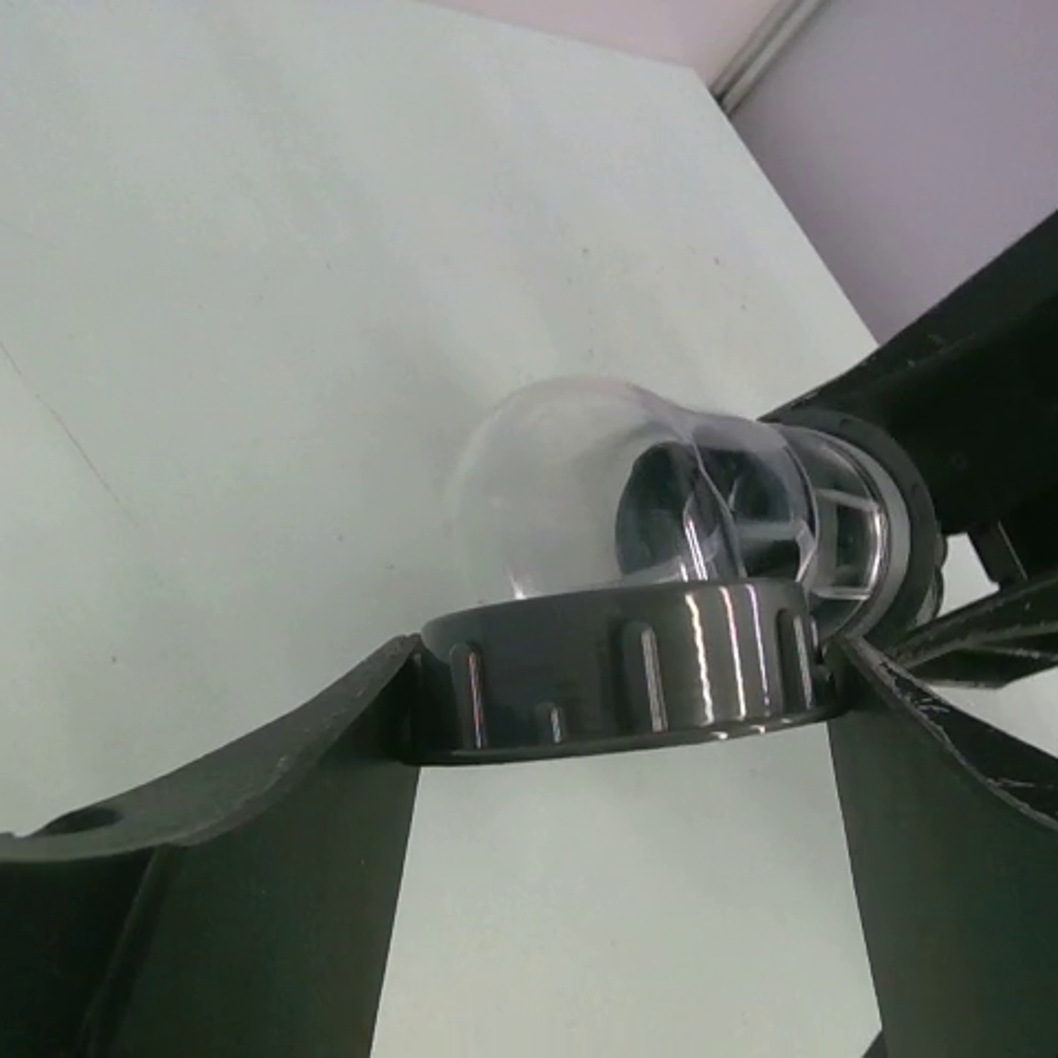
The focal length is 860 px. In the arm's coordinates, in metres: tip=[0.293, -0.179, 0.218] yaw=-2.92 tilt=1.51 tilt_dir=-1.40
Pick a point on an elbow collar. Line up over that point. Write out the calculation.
Elbow collar: pixel (589, 657)
Spot straight below the gripper: (284, 885)
Offset right in the picture ≈ -0.020 m (measured in the arm's xy plane; from this camera angle, the point appears right of the landing spot)
Offset up in the picture ≈ -0.017 m (measured in the arm's xy plane; from this camera angle, the point appears above the landing spot)
Picture right, in the arm's axes = (cos(yaw), sin(yaw)) = (cos(-2.92), sin(-2.92)) = (-0.976, -0.220)
Picture up, in the arm's axes = (-sin(yaw), cos(yaw)) = (0.220, -0.976)
Move = offset right × picture right + offset up × picture up = -0.020 × (-0.976, -0.220) + (-0.017) × (0.220, -0.976) = (0.016, 0.021) m
New position = tip + move = (0.293, -0.179) + (0.016, 0.021) = (0.309, -0.158) m
Length of the move = √(0.016² + 0.021²) = 0.026 m
Lined up to begin with (within 0.02 m)? 0.026 ≥ 0.02, so no
